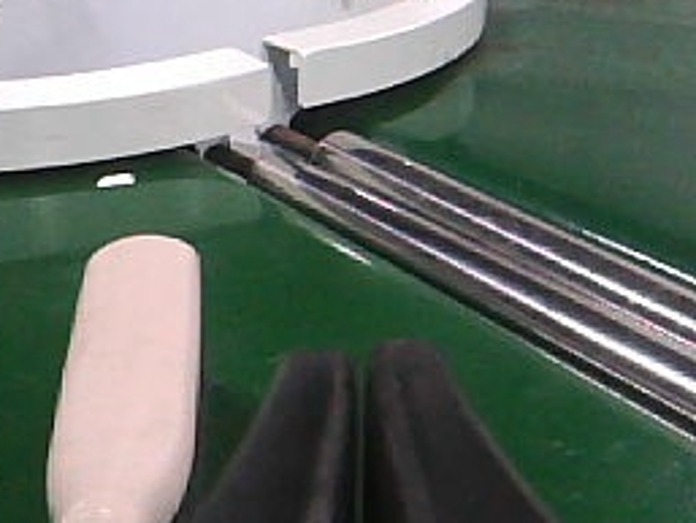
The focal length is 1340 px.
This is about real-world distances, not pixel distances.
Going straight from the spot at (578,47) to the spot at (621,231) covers 0.294 meters.
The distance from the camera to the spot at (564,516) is 0.424 meters.
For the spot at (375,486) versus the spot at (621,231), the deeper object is the spot at (621,231).
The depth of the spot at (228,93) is 0.675 meters.
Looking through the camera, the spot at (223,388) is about 0.484 meters away.
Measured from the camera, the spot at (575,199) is 0.659 meters away.
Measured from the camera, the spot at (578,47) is 0.886 meters away.
